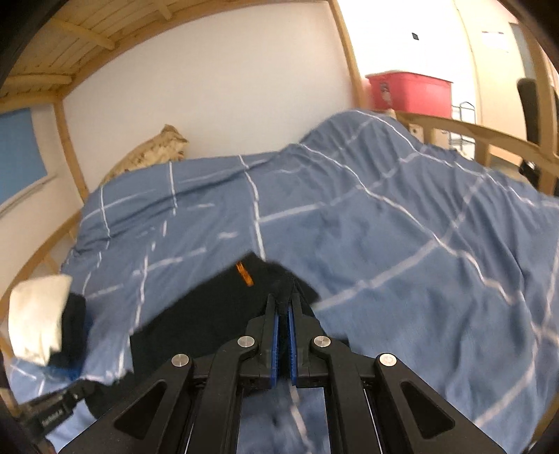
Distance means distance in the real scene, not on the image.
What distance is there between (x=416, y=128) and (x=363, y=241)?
0.717m

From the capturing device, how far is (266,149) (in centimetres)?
111.5

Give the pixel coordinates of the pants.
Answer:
(210,314)

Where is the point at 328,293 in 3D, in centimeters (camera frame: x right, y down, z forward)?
(7.2, 8.2, 32.2)

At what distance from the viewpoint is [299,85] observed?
38.20 inches

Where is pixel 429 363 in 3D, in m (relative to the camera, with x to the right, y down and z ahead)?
(0.163, 0.136, 0.167)

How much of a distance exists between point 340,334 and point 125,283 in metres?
0.506

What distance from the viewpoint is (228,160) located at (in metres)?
0.917

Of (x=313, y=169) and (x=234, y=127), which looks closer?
(x=313, y=169)

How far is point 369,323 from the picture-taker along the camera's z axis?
24.9 centimetres

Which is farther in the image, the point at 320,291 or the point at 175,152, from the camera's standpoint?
the point at 175,152

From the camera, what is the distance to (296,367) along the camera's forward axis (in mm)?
66

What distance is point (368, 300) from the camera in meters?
0.280

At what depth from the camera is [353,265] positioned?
35.0cm

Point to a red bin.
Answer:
(409, 89)

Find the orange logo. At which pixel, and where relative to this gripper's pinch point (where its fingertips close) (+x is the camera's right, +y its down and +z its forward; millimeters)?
(244, 275), offset (-71, 26, 258)

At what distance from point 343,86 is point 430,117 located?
2.075 feet

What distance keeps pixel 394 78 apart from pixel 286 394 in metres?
1.281

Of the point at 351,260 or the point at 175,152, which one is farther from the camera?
the point at 175,152
